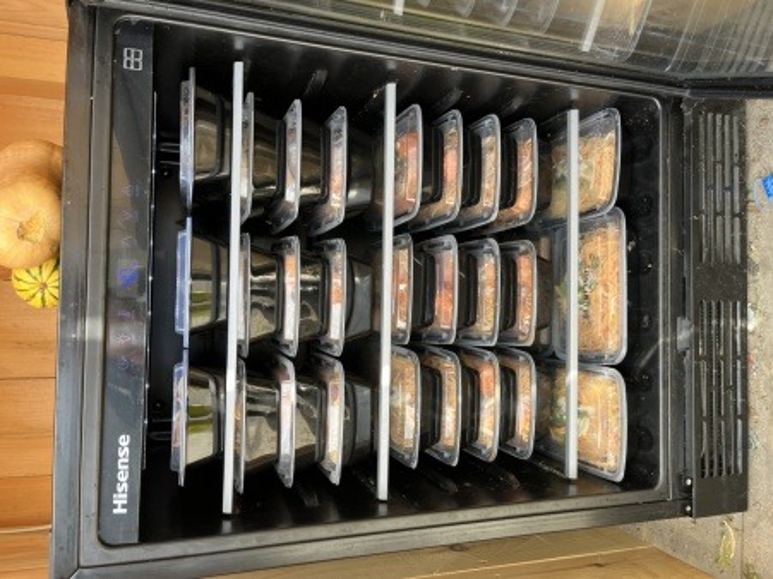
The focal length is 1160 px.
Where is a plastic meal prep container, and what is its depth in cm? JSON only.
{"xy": [595, 290], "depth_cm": 123.9}
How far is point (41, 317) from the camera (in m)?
1.317
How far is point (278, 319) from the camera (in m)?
1.128
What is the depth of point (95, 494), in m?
0.990
